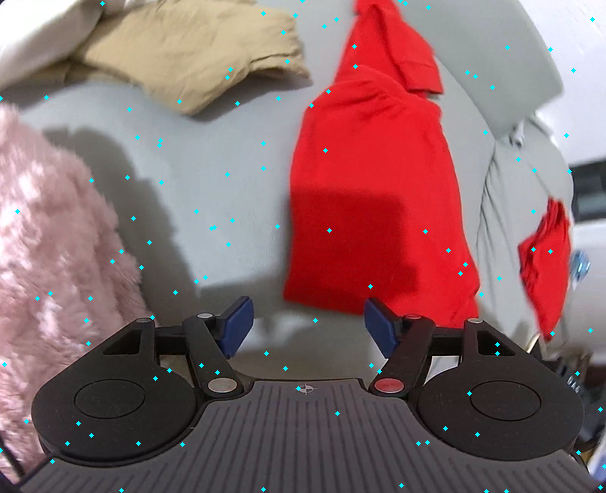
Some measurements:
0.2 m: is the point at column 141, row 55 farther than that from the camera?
no
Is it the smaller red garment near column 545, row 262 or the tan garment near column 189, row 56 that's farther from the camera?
the smaller red garment
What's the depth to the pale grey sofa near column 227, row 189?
0.175 m
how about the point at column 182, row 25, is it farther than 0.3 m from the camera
no
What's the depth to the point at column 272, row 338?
0.183 m
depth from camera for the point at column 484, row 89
0.467 m
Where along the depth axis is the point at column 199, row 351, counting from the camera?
0.074 m
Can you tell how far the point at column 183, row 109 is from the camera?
0.144 m
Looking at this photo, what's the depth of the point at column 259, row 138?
0.195 m
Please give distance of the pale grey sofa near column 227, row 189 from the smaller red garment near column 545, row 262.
0.523 m
